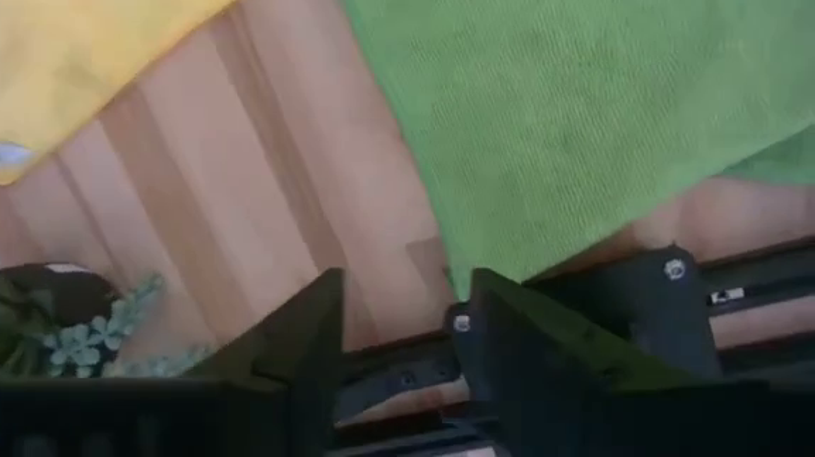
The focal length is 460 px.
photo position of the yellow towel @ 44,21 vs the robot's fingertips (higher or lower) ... Higher.
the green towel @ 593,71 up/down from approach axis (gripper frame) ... Up by 4 centimetres.
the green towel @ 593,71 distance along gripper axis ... 13 centimetres.
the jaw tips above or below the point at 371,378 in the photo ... Above.
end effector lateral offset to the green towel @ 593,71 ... Right by 10 centimetres.
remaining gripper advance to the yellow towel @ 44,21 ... 18 centimetres.
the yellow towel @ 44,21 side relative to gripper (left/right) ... Left.
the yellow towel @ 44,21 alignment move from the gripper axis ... Left by 19 centimetres, then up by 6 centimetres.
